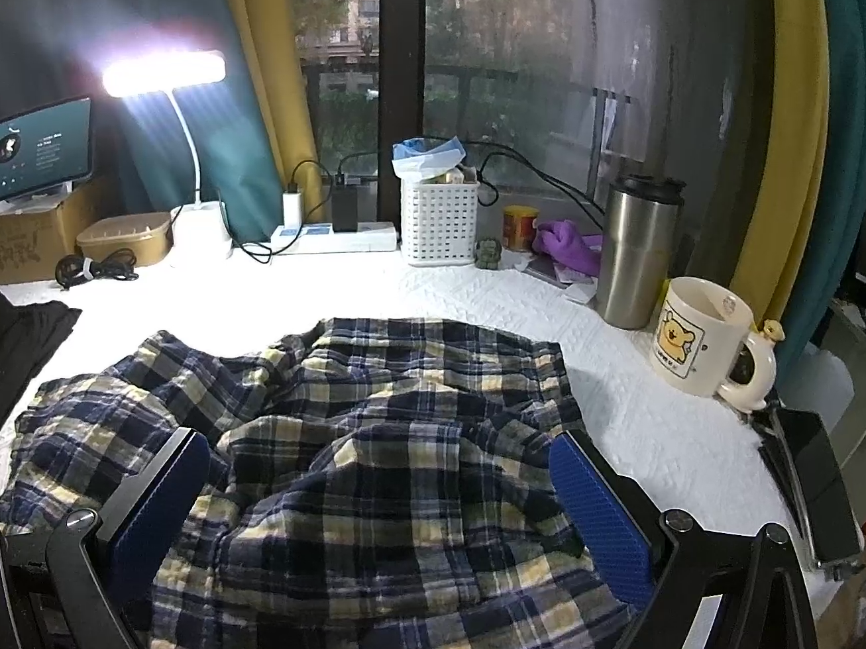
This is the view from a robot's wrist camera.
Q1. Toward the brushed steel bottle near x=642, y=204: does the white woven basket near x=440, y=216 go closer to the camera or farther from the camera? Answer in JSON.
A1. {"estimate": "closer"}

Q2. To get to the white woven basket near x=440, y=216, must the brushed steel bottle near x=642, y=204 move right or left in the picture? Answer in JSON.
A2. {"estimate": "left"}

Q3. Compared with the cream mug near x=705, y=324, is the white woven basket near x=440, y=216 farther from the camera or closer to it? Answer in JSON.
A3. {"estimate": "farther"}

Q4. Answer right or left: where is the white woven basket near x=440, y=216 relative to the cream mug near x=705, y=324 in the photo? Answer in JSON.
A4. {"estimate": "left"}

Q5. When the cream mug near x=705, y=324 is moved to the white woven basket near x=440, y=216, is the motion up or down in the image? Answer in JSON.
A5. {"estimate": "up"}

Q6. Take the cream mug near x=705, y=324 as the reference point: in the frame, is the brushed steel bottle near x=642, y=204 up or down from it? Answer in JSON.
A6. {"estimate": "up"}

